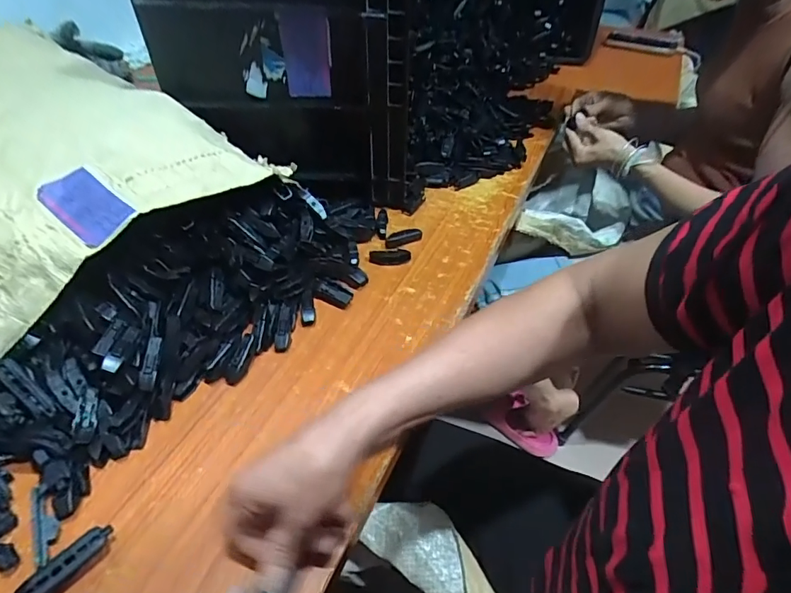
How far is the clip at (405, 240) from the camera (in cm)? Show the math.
Edges: (384, 243), (422, 232)
Physical size ≈ 5.3 cm
Apparent size = √((422 − 384)² + (243 − 232)²) = 40 px
Focal length ≈ 470 px
Distance = focal length × physical size / apparent size = 470 × 5.3 / 40 = 62.3 cm
